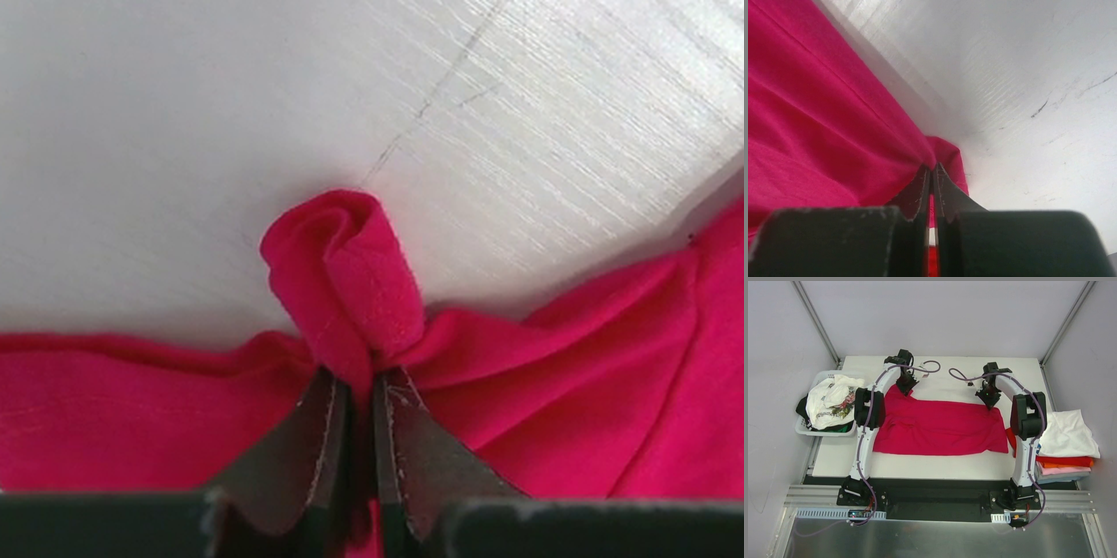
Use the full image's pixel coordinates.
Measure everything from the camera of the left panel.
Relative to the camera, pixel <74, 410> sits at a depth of 15.0 centimetres.
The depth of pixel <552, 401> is 14.1 centimetres.
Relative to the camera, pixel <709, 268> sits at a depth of 12.8 centimetres.
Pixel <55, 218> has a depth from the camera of 13.4 centimetres.
